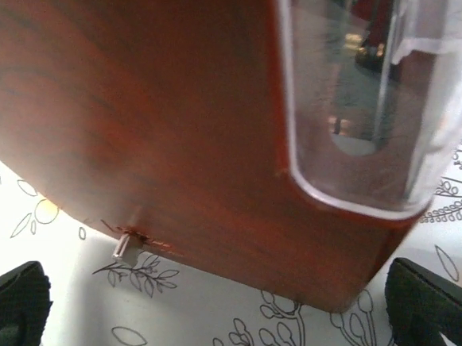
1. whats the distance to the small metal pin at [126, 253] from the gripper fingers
about 0.033 meters
